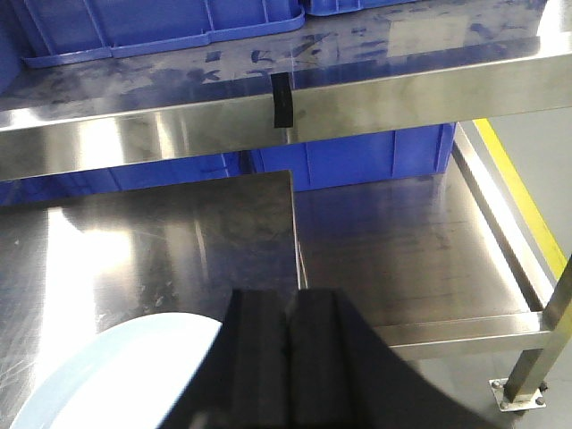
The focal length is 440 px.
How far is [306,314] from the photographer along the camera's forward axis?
9.9 cm

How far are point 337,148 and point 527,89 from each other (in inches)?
23.93

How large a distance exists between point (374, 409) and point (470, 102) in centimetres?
40.4

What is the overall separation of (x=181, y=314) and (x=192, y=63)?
0.996 feet

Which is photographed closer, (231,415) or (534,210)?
(231,415)

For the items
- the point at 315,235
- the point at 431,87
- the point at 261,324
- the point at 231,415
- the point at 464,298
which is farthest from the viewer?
the point at 315,235

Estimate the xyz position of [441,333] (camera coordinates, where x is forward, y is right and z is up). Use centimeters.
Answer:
(76.0, 26.4, -22.9)

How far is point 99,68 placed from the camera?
1.805 feet

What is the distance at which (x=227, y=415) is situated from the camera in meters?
0.07

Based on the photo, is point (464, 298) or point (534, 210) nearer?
point (464, 298)

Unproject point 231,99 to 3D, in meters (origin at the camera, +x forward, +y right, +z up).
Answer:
(0.414, -0.051, 0.093)

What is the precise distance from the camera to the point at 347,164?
105.0 centimetres

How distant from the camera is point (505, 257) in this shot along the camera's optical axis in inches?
34.19

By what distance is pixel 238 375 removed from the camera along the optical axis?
3.10 inches

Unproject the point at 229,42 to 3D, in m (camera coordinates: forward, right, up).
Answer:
(0.560, -0.072, 0.197)

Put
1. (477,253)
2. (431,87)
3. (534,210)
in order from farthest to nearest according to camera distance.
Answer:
(534,210) > (477,253) > (431,87)

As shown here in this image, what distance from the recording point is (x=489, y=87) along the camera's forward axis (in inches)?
16.06

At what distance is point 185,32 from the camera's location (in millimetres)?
562

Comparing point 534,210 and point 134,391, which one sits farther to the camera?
point 534,210

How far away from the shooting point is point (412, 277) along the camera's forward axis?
871 millimetres

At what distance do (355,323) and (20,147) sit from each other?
44.6 cm

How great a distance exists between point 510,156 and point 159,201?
160.3 cm

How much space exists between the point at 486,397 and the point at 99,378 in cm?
103.3
